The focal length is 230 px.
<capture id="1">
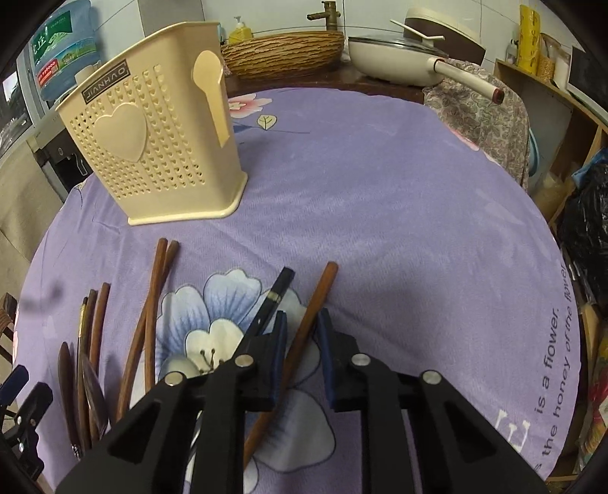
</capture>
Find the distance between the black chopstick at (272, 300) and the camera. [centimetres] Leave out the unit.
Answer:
13.3
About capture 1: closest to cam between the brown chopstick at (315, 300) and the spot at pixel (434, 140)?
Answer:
brown chopstick at (315, 300)
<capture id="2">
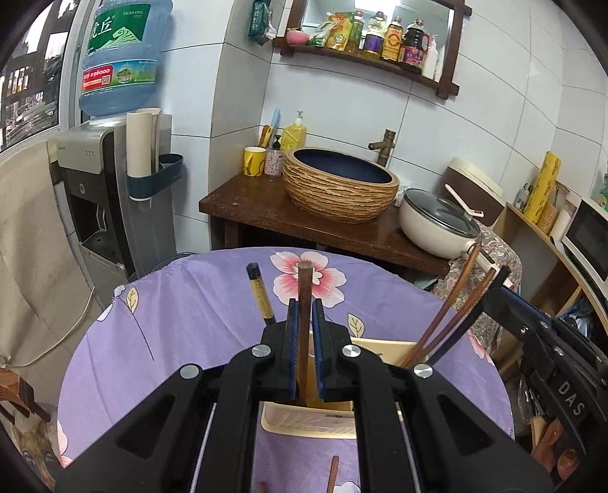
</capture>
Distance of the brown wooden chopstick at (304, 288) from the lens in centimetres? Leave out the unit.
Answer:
12.6
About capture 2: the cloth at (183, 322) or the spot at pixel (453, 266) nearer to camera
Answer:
cloth at (183, 322)
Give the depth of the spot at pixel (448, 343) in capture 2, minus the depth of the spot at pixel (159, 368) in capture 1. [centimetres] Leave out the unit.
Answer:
3.7
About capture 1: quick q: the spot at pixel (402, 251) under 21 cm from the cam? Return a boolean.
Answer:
True
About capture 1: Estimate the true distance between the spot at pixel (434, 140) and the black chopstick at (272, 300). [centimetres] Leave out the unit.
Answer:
25.4
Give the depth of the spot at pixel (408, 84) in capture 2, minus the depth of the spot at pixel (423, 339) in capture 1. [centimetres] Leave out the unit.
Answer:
60.5
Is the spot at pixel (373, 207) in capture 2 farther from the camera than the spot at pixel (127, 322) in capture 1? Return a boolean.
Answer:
True
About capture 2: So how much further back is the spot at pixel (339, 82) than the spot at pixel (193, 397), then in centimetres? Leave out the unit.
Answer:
72.2
